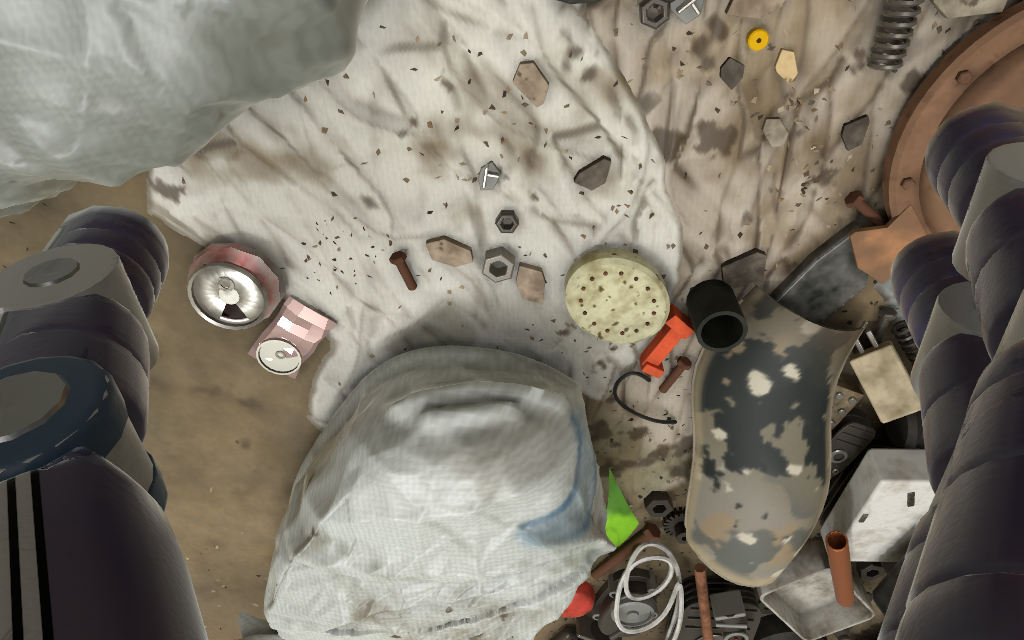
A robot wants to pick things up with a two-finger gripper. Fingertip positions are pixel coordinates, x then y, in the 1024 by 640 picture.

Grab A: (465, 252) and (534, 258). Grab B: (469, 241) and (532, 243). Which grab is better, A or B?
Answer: A

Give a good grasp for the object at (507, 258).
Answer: [[468, 259], [530, 263]]

